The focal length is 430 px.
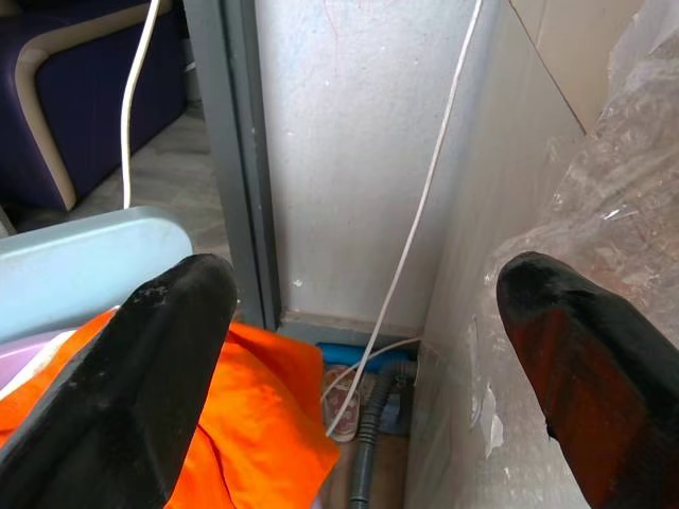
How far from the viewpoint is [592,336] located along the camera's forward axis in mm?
69

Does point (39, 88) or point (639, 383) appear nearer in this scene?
point (639, 383)

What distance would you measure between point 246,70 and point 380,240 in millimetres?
379

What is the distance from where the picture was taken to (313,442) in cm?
25.3

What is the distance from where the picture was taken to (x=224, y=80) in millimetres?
627

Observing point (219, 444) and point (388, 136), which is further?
point (388, 136)

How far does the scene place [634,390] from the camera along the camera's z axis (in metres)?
0.060

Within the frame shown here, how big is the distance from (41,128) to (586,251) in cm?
138.1

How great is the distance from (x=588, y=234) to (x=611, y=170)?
20 mm

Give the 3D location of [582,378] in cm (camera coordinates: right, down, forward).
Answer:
(4.0, 2.0, 7.0)

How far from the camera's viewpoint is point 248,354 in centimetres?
30.2

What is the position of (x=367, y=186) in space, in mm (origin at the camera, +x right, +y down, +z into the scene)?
(46, -122, 765)

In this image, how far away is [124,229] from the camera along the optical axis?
34.5cm

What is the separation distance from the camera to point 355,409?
0.894 meters

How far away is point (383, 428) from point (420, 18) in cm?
73.0

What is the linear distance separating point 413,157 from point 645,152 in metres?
0.613

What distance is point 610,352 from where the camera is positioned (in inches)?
2.55

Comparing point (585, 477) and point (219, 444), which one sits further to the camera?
point (219, 444)

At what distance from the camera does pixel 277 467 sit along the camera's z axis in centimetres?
24.4

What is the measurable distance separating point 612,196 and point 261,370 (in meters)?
0.233

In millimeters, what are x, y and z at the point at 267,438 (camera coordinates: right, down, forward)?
(-44, 109, 256)

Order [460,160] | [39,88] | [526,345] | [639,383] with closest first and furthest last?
[639,383], [526,345], [460,160], [39,88]

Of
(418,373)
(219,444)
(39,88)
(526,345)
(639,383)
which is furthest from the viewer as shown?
(39,88)
